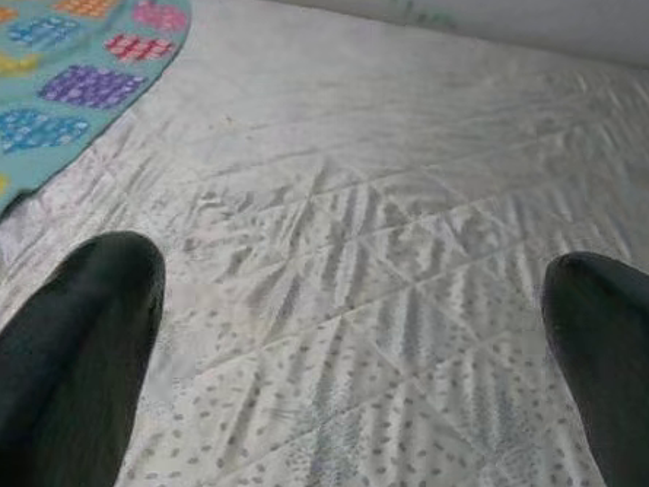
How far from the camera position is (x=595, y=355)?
0.086 metres

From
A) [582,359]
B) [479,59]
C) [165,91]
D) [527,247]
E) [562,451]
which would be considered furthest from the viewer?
[479,59]

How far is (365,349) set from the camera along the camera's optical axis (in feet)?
1.848

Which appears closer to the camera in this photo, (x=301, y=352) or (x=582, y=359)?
(x=582, y=359)

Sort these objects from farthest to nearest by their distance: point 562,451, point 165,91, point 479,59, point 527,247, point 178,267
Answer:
point 479,59 → point 165,91 → point 527,247 → point 178,267 → point 562,451

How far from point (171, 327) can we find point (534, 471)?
34.0 cm

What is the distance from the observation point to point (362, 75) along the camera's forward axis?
1.095 meters

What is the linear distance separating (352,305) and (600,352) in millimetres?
526

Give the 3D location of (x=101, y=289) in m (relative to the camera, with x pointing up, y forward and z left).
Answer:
(-0.006, 0.078, 0.029)

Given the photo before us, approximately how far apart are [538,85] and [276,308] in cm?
83.6

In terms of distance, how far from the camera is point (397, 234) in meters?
0.717

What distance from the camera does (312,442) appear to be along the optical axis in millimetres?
477

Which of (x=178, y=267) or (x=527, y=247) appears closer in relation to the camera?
(x=178, y=267)

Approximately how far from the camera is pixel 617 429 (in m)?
0.080

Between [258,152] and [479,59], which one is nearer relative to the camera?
[258,152]

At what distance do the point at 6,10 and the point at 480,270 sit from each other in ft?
3.254

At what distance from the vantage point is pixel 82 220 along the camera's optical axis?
664 millimetres

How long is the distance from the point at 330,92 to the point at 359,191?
12.10 inches

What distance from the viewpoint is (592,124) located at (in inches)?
41.71

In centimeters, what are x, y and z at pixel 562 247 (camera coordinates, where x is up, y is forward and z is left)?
(-0.5, 74.6, -29.8)

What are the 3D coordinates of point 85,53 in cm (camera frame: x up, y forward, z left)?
(32.8, 101.1, 41.2)

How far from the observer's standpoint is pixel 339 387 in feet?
1.717

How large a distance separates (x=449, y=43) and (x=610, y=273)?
1.310m
